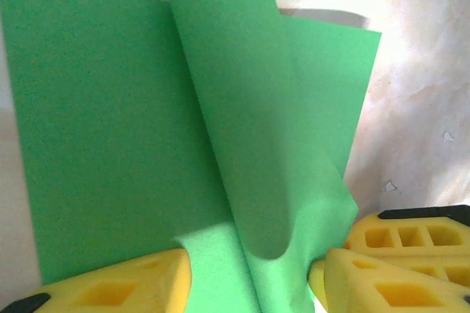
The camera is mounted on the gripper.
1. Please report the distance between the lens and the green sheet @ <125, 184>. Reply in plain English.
The depth of the green sheet @ <125, 184> is 2.9 inches.
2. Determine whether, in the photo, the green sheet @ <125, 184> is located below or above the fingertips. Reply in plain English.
In the photo, the green sheet @ <125, 184> is above the fingertips.
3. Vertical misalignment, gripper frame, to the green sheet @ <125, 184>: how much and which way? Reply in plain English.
In the gripper frame, the vertical correction needed to align with the green sheet @ <125, 184> is 1.2 inches up.
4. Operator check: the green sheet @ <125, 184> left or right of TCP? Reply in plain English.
Relative to the end effector, the green sheet @ <125, 184> falls on the left.
